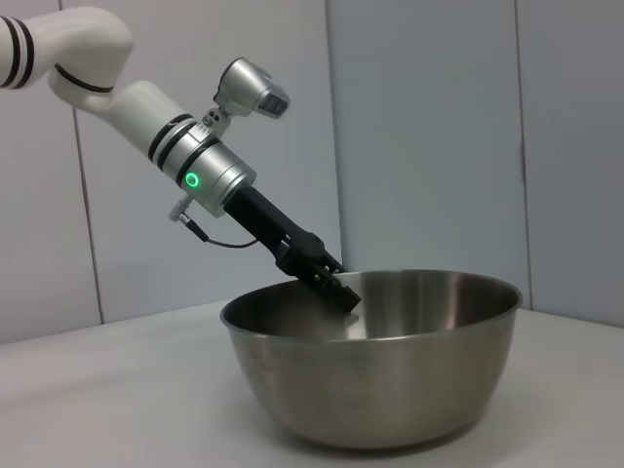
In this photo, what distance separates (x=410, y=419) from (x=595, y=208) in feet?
1.220

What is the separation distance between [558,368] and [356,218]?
1.670 ft

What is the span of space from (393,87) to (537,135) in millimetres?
258

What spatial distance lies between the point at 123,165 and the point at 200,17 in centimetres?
24.3

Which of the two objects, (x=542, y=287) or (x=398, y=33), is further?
(x=398, y=33)

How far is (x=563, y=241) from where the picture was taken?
2.163 feet

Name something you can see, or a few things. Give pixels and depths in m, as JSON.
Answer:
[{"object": "bowl", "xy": [376, 367], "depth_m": 0.350}]

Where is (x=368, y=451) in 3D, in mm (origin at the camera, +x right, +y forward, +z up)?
(33, 397, -145)

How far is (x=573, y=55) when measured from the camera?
0.613m

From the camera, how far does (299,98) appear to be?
0.954 metres

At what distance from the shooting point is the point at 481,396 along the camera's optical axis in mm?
387

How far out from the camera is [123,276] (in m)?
0.829

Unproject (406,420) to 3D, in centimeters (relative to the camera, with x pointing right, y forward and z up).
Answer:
(5.4, 36.5, -11.4)

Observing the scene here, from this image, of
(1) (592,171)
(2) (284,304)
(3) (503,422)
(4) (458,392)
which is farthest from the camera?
(1) (592,171)

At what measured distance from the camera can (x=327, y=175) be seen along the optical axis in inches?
39.14

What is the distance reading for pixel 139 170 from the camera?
82.9 centimetres

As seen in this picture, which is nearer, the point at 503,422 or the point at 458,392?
the point at 458,392

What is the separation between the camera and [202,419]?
0.471 meters
